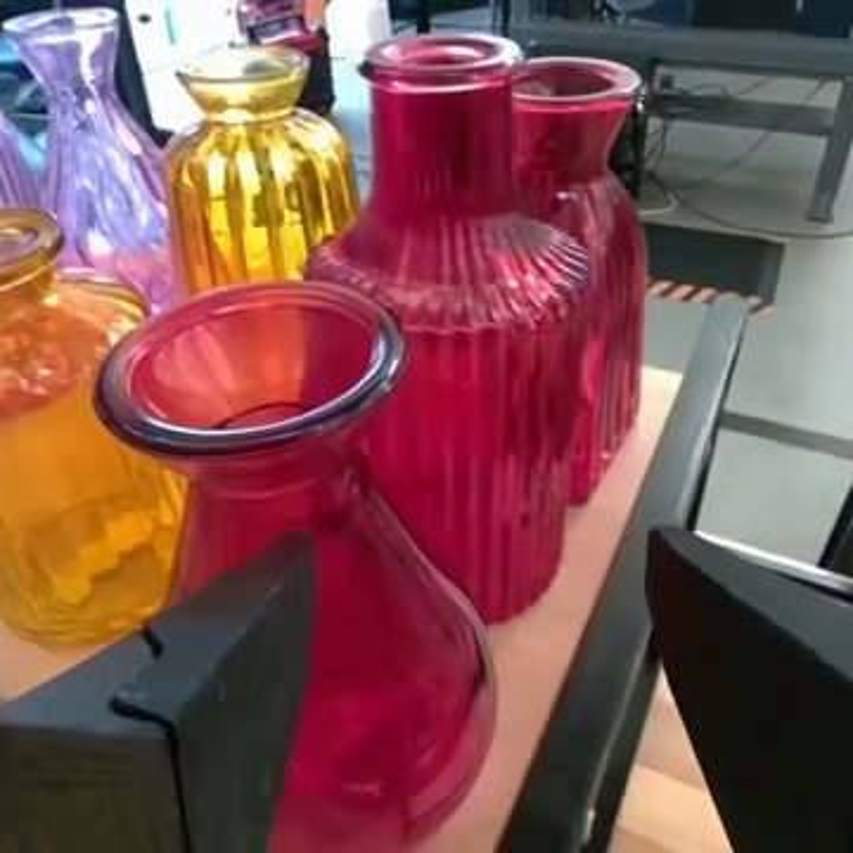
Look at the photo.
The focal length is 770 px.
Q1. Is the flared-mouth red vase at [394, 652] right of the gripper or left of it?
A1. Left

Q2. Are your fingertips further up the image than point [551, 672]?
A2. Yes

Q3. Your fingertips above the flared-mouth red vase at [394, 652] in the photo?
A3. Yes

